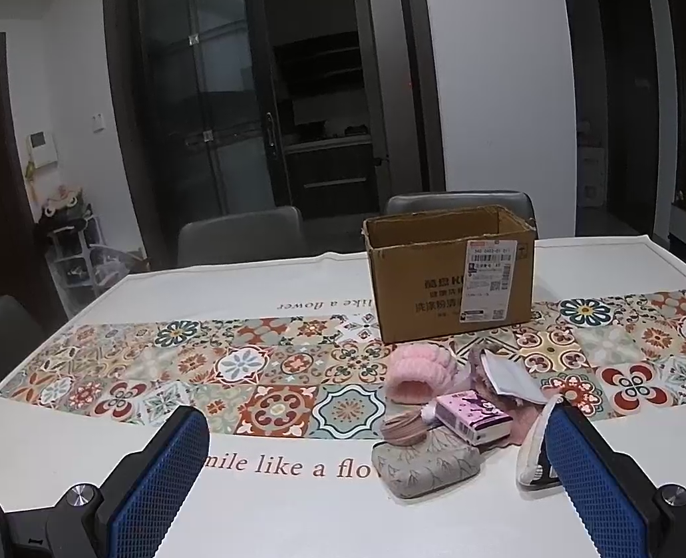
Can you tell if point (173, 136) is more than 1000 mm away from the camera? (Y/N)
Y.

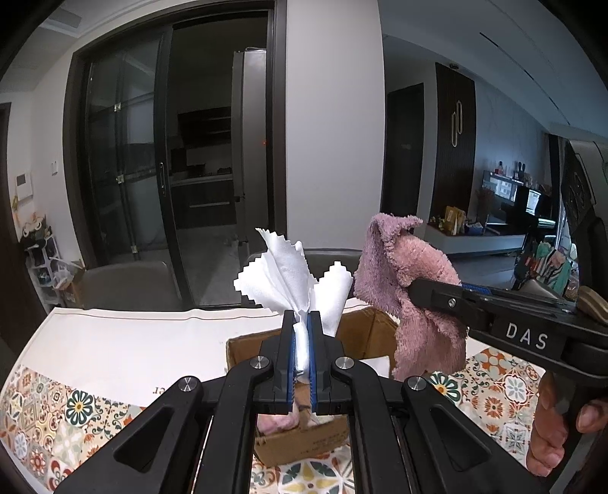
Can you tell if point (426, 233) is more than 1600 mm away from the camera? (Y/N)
Y.

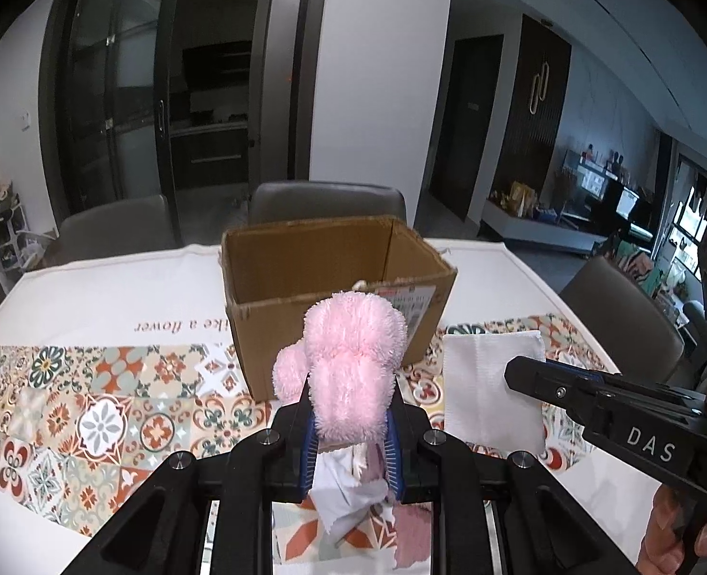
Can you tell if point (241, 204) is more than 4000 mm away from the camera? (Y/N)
N.

